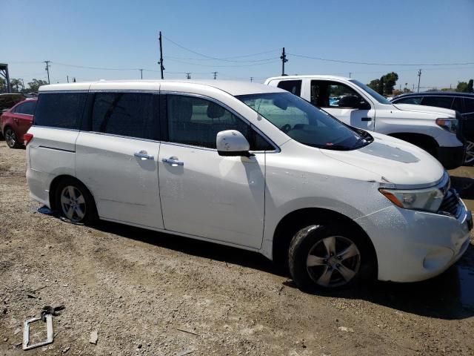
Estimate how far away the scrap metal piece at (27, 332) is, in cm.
288.2
